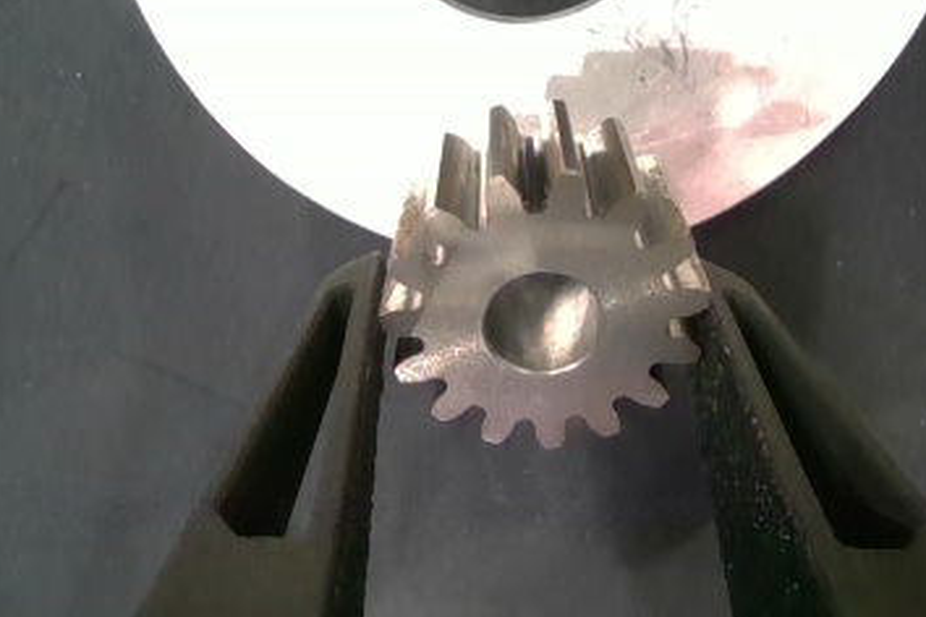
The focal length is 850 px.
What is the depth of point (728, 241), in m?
0.163
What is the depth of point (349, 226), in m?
0.168
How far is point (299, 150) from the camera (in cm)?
15.3
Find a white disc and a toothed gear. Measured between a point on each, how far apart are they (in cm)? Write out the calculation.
White disc: pixel (736, 48), depth ≈ 14.0 cm
Toothed gear: pixel (608, 286), depth ≈ 10.5 cm
Gap across the image ≈ 4.9 cm
Depth gap = 14.0 - 10.5 = 3.5 cm
Total distance = √(gap across the image² + depth gap²) = √(4.9² + 3.5²) = 6.0 cm
